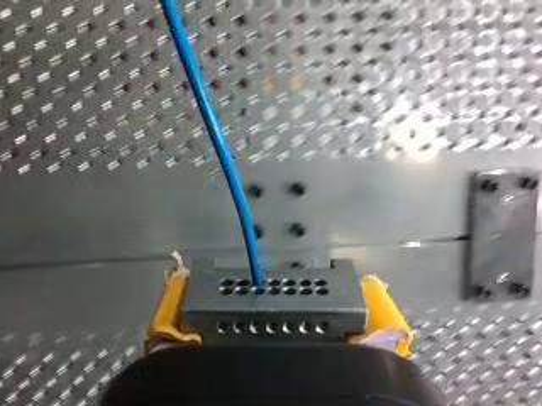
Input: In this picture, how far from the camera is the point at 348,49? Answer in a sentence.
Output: From the viewpoint of this photo, the point at 348,49 is 35.4 cm away.
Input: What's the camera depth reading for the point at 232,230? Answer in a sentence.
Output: The distance from the camera to the point at 232,230 is 37.2 cm.
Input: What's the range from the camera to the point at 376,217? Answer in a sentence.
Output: The camera is separated from the point at 376,217 by 37.8 cm.
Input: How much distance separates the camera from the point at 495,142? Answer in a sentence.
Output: In camera coordinates, the point at 495,142 has a depth of 37.4 cm.
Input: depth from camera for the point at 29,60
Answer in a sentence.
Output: The distance between the camera and the point at 29,60 comes out to 34.3 cm.
